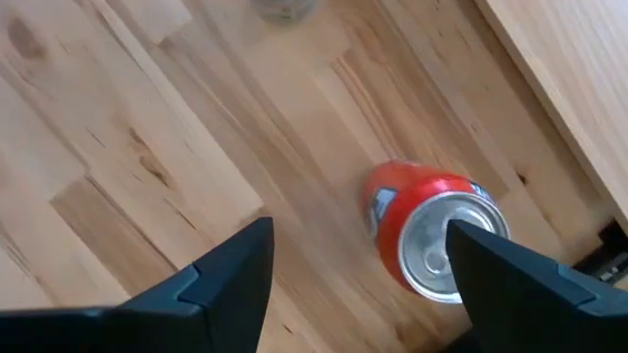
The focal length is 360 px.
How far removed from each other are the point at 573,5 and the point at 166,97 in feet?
0.978

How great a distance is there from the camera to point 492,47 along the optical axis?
0.276 m

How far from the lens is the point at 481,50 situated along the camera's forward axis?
276 mm

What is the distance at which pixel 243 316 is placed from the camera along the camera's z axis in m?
0.078

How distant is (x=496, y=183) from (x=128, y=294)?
1.031 ft

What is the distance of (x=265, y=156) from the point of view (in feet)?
0.945

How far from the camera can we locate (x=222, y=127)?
0.285 metres

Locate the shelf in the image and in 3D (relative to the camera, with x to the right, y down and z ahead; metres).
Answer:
(596,81), at (0.196, -0.066, 0.236)

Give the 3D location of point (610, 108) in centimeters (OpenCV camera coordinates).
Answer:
(20.8, -4.8, 23.8)

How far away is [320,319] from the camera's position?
305mm

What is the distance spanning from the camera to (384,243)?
182mm

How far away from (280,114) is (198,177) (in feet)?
0.267

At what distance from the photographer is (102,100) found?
0.283 meters

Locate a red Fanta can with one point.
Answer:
[431, 232]

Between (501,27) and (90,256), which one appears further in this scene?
(90,256)

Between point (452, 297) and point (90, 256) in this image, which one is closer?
point (452, 297)

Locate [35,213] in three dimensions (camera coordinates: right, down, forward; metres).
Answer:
(-0.218, 0.029, 0.294)

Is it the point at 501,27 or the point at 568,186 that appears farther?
the point at 568,186

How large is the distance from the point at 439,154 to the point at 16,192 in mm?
334
